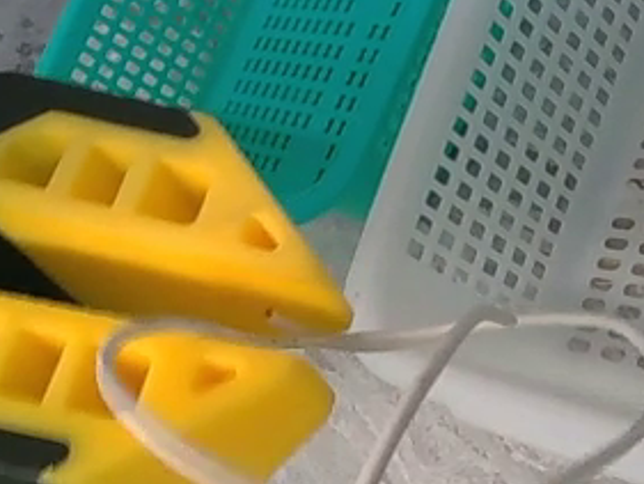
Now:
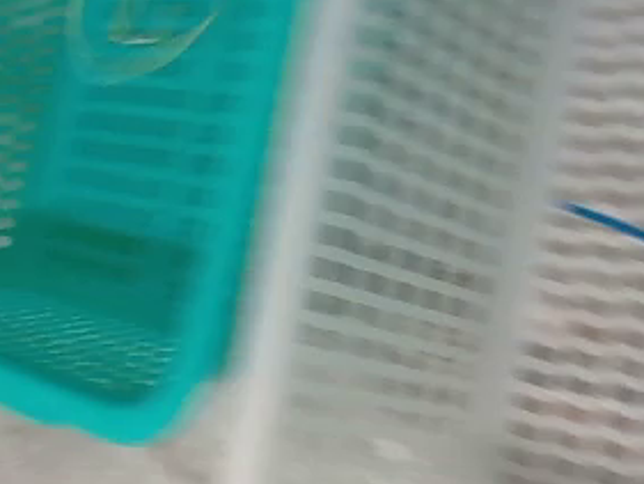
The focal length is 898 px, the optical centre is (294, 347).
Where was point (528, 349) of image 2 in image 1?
[613, 221]
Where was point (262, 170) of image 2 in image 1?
[432, 24]
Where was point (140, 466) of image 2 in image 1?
hidden
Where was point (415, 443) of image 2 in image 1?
[513, 270]
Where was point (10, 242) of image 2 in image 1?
hidden
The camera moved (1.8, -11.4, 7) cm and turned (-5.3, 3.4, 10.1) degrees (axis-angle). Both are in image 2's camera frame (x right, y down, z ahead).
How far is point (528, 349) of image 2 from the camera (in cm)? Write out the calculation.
Same point in image 1: (613, 221)
Lens distortion: small
With the camera's turn undone = (613, 221) rotated by (5.3, -3.4, -10.1) degrees = (526, 89)
Shift in y = 89 - 349 = -260 px
Pixels from centre = 89 - 347 = -258 px
Depth = (focal length · move down - pixels from centre · move ahead) / shift = (898 · (-11.4) - (-258) · 7) / (-260) = (-10237.2 - (-1806)) / (-260) = -8431.2 / (-260) = 32.4 cm
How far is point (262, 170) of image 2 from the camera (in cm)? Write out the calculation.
Same point in image 1: (432, 24)
Lens distortion: small
With the camera's turn undone = (432, 24) rotated by (5.3, -3.4, -10.1) degrees = (314, -86)
Shift in y = -86 - 170 = -256 px
Pixels from centre = -86 - 347 = -433 px
Depth = (focal length · move down - pixels from centre · move ahead) / shift = (898 · (-11.4) - (-433) · 7) / (-256) = (-10237.2 - (-3031)) / (-256) = -7206.2 / (-256) = 28.1 cm
